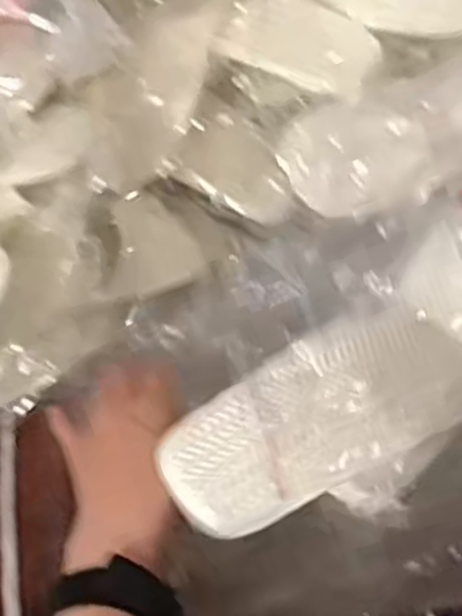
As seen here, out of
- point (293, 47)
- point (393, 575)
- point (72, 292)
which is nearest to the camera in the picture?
point (393, 575)

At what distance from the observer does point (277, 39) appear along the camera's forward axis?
682 millimetres

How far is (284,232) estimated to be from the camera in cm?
67.0

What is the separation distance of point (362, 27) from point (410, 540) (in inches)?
16.20

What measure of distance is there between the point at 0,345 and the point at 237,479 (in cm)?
22.5

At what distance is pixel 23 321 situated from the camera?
1.899 ft

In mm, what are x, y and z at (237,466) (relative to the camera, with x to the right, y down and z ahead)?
(3, 92, 454)

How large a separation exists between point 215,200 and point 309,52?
140mm

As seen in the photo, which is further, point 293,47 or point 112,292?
point 293,47

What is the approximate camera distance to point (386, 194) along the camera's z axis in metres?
0.658

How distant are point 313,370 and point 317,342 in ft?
0.078

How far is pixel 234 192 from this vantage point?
67.1 cm

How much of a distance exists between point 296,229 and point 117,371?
0.208m

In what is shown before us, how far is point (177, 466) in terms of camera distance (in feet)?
1.465

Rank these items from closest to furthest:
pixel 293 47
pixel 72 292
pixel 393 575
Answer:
pixel 393 575, pixel 72 292, pixel 293 47

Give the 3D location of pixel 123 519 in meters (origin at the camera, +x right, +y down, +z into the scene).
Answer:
(-0.060, 0.117, 0.421)

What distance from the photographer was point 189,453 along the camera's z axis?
453 mm

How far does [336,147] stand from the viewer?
2.171 feet

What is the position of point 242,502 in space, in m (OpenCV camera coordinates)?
(0.006, 0.111, 0.444)

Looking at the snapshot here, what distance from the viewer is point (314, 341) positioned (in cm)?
52.3

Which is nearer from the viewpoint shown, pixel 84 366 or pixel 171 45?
pixel 84 366

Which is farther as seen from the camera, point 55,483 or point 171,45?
point 171,45

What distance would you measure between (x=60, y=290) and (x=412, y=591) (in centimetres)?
32.6
